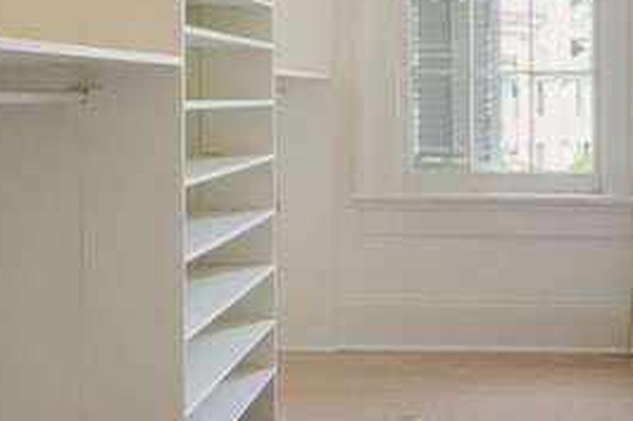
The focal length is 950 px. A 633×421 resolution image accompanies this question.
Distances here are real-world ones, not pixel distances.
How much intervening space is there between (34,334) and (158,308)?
27 centimetres

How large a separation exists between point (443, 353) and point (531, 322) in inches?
15.4

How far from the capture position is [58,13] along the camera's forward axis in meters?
2.07

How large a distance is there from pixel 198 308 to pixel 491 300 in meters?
1.97

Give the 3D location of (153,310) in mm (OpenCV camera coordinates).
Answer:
(-342, 207, 2075)

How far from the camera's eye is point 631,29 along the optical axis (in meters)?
3.79

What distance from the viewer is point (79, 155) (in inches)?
81.3

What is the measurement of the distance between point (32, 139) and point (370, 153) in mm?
2102

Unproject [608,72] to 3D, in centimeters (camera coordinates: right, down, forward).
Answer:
(121, -57, 384)

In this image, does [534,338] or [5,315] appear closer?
[5,315]

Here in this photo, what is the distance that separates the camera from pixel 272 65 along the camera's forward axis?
2797mm

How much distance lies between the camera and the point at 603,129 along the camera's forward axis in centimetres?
387

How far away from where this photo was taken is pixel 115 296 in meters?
2.09

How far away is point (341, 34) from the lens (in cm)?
397

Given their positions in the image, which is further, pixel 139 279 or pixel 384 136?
pixel 384 136

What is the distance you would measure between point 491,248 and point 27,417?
2311 mm

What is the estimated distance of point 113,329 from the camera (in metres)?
2.09

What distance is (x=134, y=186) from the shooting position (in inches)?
81.1

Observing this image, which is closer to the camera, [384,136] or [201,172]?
[201,172]

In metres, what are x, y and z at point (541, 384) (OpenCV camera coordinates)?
(0.84, 0.64, 3.57)

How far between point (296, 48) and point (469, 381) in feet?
4.98
